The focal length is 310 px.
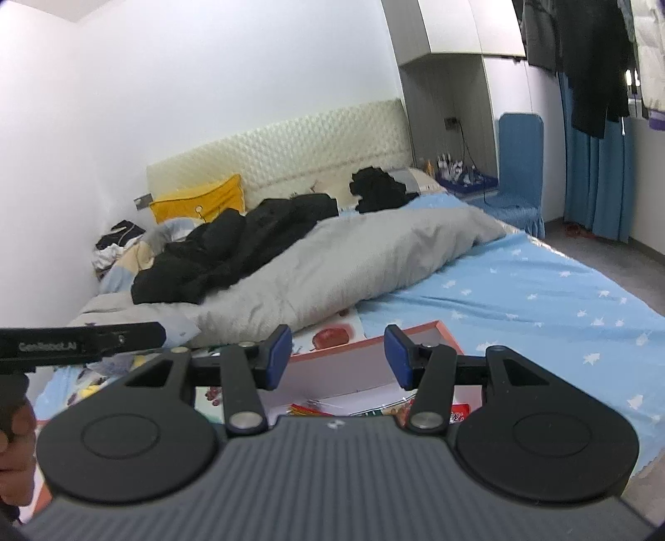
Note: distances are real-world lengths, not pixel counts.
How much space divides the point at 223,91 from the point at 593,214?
107.76 inches

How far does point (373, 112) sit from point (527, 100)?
1.059 metres

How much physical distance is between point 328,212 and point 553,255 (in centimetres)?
74.7

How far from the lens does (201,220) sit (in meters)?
1.572

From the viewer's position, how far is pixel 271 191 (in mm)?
1934

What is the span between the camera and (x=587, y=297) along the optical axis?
546mm

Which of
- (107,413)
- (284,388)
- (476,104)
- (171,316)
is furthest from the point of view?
(476,104)

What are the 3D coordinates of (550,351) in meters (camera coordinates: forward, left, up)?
(0.456, -0.398, -0.175)

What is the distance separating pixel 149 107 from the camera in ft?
5.489

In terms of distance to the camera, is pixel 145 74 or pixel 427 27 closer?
pixel 427 27

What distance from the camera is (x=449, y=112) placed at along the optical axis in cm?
192.4

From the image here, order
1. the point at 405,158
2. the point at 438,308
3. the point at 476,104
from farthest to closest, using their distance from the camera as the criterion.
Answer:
1. the point at 405,158
2. the point at 476,104
3. the point at 438,308

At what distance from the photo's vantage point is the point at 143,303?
0.864 m

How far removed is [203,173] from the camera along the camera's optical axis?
6.009 ft

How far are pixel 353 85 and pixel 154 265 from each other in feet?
5.550

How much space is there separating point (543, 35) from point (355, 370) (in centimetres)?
152.7

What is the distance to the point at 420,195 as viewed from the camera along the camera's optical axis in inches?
60.40

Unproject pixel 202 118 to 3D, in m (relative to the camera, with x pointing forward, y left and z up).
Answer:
(1.784, 0.916, 0.940)

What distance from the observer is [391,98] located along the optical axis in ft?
6.259

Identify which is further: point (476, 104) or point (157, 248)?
point (476, 104)

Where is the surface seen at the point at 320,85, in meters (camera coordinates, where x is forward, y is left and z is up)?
(1.819, 0.115, 1.150)

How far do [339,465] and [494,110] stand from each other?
199.7 cm

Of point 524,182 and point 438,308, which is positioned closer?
point 438,308
